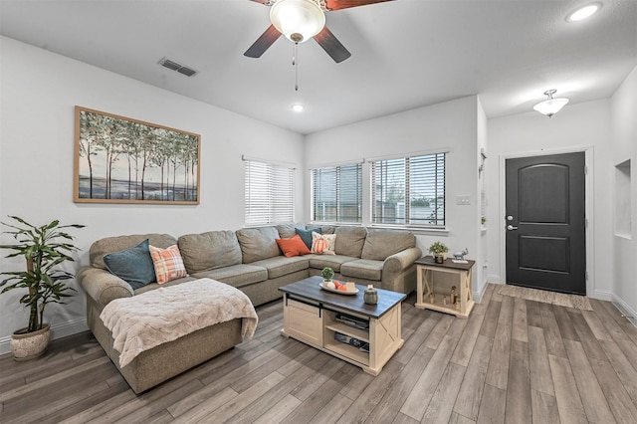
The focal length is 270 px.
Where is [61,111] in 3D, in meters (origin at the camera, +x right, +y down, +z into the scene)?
(-2.54, -0.99, 2.64)

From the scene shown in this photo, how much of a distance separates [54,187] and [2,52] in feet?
3.96

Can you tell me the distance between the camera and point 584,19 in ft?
6.93

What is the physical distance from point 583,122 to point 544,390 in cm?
384

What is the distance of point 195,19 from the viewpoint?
6.98 feet

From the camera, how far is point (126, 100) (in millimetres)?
3061

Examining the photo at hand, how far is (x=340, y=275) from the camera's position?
3.76 metres

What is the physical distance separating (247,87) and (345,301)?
109 inches

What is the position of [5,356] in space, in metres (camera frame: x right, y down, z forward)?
(-2.68, 1.24, 2.29)

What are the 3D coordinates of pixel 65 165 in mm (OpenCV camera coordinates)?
(-2528, -462, 2670)

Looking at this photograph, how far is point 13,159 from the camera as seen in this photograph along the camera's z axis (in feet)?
7.85

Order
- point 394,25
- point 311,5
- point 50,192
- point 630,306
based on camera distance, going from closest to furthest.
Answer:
1. point 311,5
2. point 394,25
3. point 50,192
4. point 630,306

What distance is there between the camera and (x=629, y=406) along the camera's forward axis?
1.71 meters

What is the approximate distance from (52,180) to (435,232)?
4503 millimetres

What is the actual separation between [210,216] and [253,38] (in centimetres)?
243

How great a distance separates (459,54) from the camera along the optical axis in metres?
2.59

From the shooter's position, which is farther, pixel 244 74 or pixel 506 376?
pixel 244 74

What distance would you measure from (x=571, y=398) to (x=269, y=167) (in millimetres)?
4497

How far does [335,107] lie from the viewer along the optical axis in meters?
4.00

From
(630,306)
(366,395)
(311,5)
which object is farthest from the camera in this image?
(630,306)

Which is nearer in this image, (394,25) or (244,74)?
(394,25)

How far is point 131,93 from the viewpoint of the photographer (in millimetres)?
3098

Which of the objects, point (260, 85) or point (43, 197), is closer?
point (43, 197)
